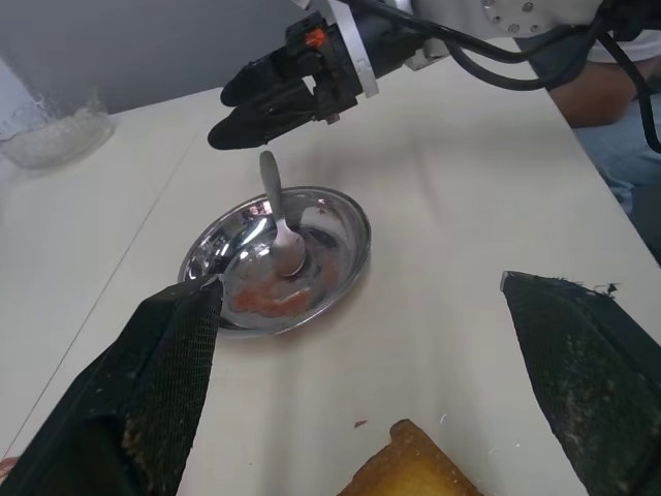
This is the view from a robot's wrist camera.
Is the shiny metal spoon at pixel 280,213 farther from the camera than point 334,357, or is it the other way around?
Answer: shiny metal spoon at pixel 280,213
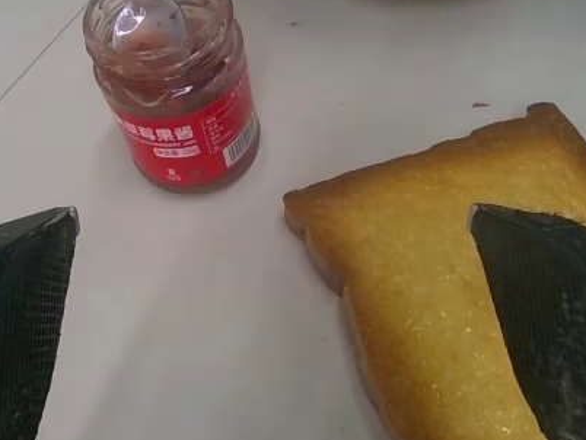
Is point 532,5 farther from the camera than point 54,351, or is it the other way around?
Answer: point 532,5
